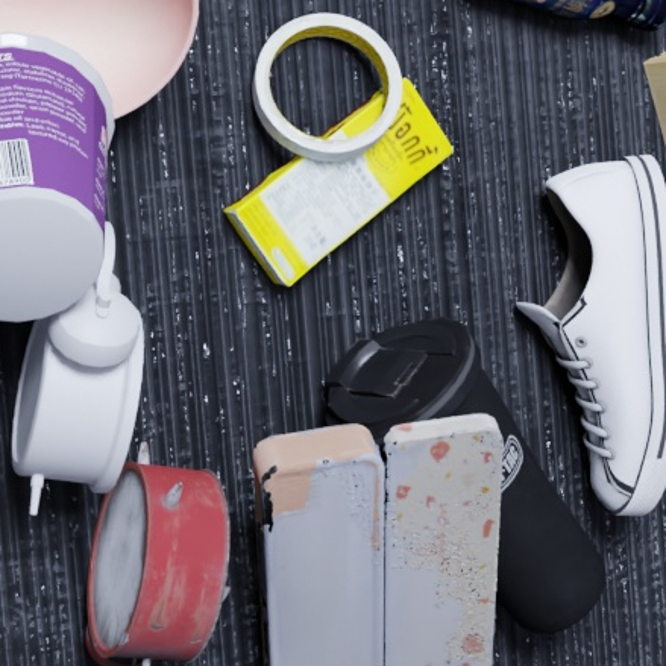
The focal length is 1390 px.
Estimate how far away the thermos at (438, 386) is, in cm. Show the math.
Opposite edges: (360, 340), (598, 600)
Actual size across the line of sight ≈ 22.8 cm
Size in pixels = √((598 - 360)² + (600 - 340)²) = 352 px
Depth = focal length · actual size / size in pixels = 1390 · 22.8 / 352 = 90.0 cm
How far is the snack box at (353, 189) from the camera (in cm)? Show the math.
Opposite edges: (251, 254), (432, 114)
Actual size across the line of sight ≈ 14.8 cm
Size in pixels = √((432 - 251)² + (254 - 114)²) = 229 px
Depth = focal length · actual size / size in pixels = 1390 · 14.8 / 229 = 89.8 cm
